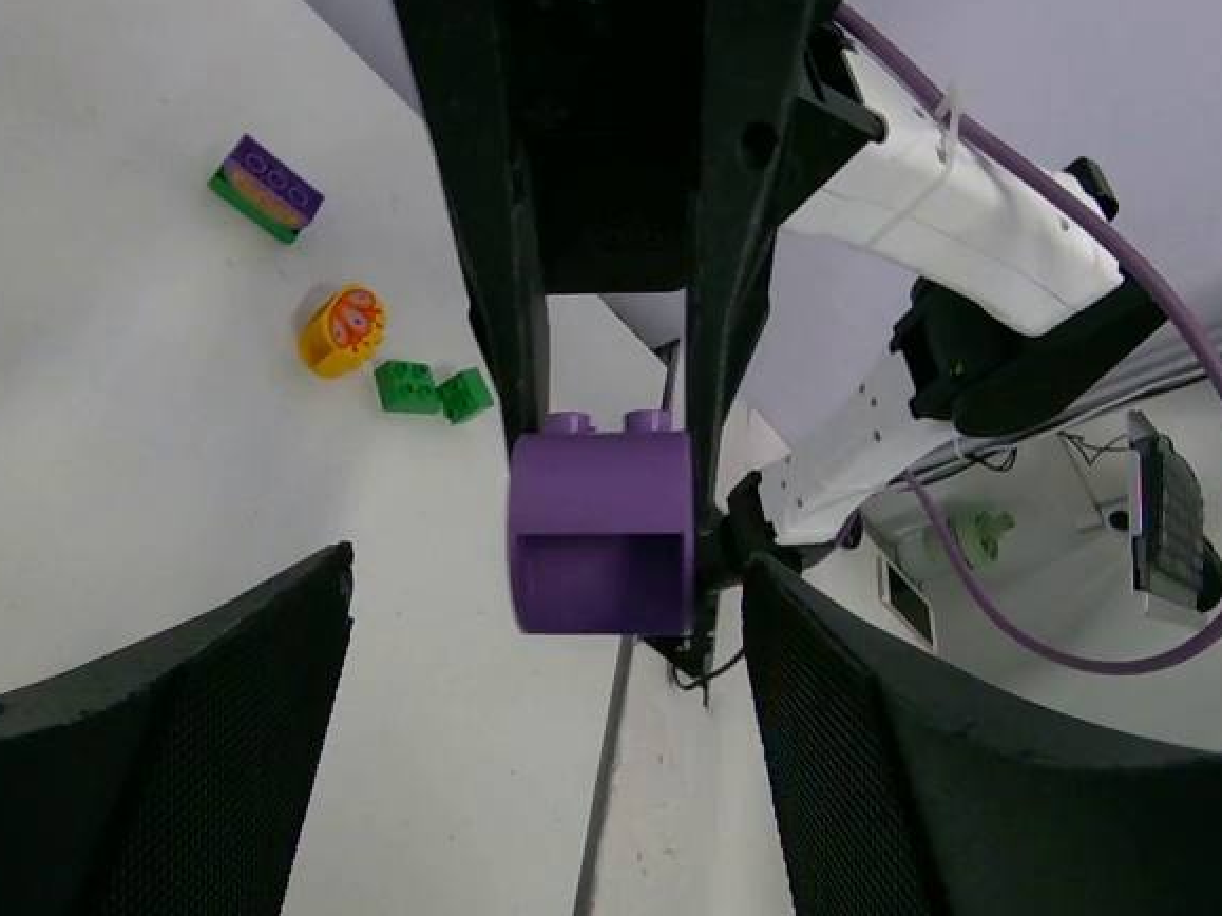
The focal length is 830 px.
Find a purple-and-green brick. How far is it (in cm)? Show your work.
Location: (266, 186)
Opposite edges: (247, 216), (287, 167)
Apparent size = sqrt((287 - 247)^2 + (216 - 167)^2) = 63 px
Actual size: about 4.2 cm
Depth = focal length * actual size / apparent size = 830 * 4.2 / 63 = 55.3 cm
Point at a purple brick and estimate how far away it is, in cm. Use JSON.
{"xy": [600, 528], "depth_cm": 14.7}
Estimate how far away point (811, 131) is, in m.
0.274
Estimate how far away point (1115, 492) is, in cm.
95.0
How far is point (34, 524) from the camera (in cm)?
38.7
